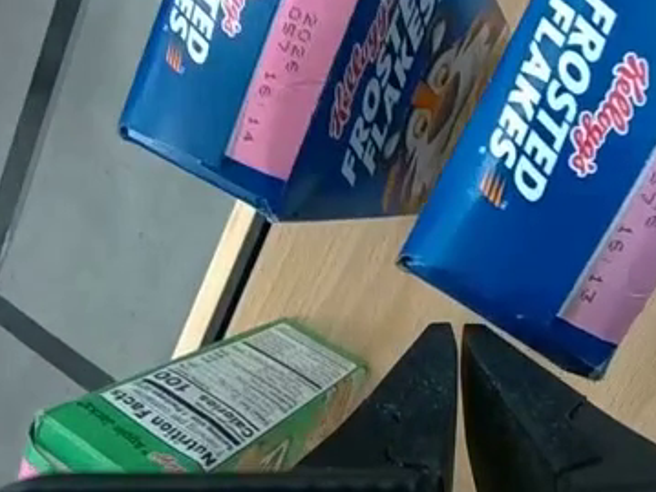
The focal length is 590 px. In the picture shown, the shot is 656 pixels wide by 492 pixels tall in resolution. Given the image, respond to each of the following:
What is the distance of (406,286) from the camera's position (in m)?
0.228

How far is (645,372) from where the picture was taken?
193mm

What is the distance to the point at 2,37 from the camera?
59.73 inches

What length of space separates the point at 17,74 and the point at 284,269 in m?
1.507

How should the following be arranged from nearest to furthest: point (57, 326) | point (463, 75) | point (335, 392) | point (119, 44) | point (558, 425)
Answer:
point (558, 425)
point (463, 75)
point (335, 392)
point (119, 44)
point (57, 326)

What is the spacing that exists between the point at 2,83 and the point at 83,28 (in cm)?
27.3

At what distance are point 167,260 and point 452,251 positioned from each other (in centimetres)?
131.6

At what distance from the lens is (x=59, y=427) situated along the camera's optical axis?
0.140m

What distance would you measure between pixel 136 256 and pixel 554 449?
1.407 m

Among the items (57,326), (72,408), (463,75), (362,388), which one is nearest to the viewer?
(72,408)

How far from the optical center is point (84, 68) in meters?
1.421

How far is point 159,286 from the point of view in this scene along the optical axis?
1.370 meters

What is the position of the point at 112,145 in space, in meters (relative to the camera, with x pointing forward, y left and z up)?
(1.400, 0.478, 0.227)

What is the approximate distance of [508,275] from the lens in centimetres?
9.1

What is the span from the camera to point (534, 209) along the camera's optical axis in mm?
88

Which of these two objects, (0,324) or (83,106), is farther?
(0,324)

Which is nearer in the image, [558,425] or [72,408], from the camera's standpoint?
[558,425]

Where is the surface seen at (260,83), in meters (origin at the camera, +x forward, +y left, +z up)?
(0.108, 0.012, 0.029)

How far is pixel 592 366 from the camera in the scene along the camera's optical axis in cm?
9.0

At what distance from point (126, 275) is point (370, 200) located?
1340 millimetres

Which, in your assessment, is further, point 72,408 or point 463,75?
point 463,75

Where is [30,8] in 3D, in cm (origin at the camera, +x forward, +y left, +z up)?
(147.5, 69.0, 55.7)

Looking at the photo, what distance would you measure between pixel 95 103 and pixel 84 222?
10.75 inches
